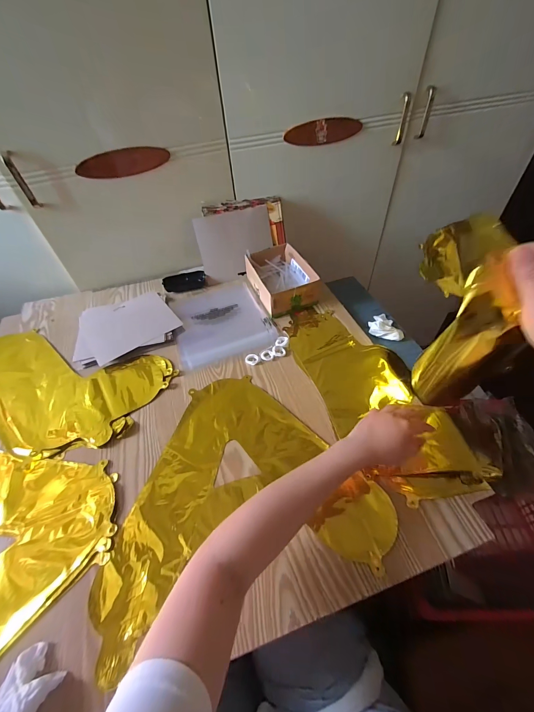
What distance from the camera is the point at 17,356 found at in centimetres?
65.5

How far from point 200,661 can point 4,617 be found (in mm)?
325

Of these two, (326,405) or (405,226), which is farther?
(405,226)

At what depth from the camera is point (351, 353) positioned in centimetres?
59.2

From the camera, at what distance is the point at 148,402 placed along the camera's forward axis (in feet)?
1.810

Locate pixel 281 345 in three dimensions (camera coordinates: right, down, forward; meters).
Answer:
(0.031, -0.022, 0.620)

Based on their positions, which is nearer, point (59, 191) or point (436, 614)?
point (436, 614)

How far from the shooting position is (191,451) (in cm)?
48.7

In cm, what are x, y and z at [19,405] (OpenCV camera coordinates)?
(-47.9, 9.5, 56.3)

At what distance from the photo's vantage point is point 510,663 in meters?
0.547

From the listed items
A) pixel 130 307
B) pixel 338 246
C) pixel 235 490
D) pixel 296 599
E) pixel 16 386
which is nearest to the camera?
pixel 296 599

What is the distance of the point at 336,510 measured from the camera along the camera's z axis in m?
0.420

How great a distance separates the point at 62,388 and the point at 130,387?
14.6cm

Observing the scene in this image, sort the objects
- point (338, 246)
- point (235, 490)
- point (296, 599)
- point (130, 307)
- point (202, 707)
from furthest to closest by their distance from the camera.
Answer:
point (338, 246), point (130, 307), point (235, 490), point (296, 599), point (202, 707)

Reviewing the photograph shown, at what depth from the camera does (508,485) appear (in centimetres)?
72.0

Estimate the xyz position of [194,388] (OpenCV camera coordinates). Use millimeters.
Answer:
(-142, 63, 566)

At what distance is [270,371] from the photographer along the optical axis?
1.919ft

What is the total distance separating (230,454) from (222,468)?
0.084 feet

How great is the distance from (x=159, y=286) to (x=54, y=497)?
0.523 meters

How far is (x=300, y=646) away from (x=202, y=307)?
669 mm

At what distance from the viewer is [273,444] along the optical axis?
48.4 centimetres

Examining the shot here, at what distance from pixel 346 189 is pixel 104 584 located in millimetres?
1004

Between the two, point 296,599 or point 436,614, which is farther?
point 436,614
